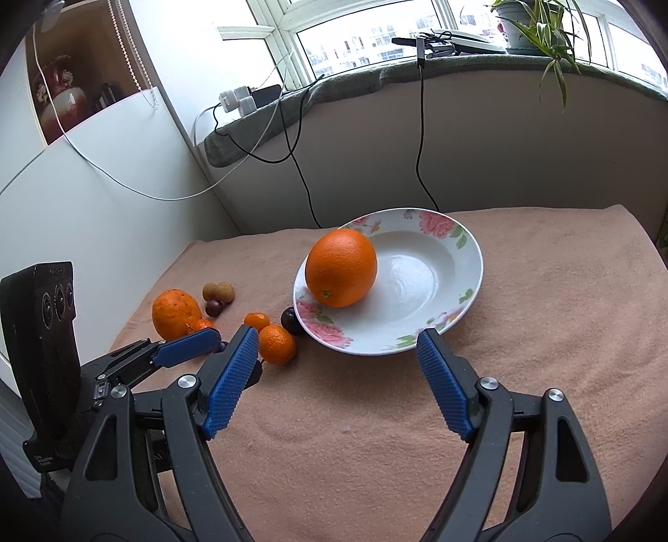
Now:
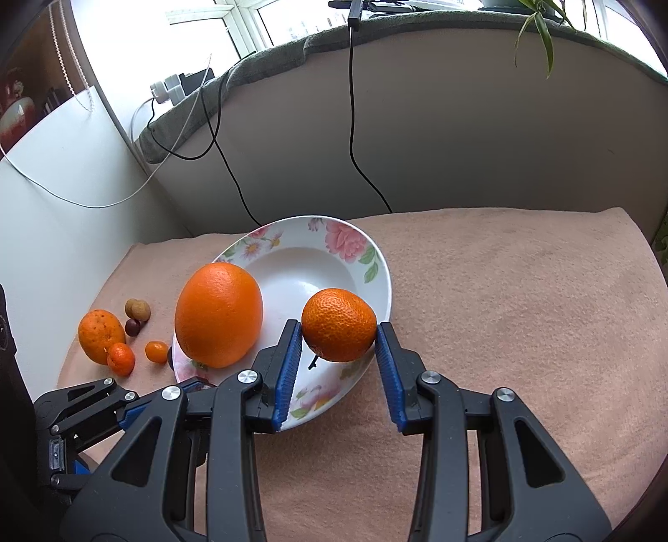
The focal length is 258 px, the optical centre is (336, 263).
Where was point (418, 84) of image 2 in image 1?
[467, 114]
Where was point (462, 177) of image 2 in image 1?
[498, 189]
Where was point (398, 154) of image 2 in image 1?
[450, 170]
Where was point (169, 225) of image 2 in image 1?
[225, 228]
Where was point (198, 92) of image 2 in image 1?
[276, 104]
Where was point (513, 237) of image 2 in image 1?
[544, 225]
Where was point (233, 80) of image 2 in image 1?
[315, 97]
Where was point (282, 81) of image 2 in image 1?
[358, 103]
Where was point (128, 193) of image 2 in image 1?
[191, 191]
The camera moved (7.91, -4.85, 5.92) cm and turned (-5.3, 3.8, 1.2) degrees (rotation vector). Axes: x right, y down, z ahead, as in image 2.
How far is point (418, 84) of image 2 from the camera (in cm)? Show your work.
In image 1: (467, 114)
Lens distortion: too large to triangulate
Depth by eye ≈ 24.3 cm
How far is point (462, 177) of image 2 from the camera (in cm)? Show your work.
In image 1: (498, 189)
Lens distortion: too large to triangulate
Depth by eye ≈ 32.3 cm
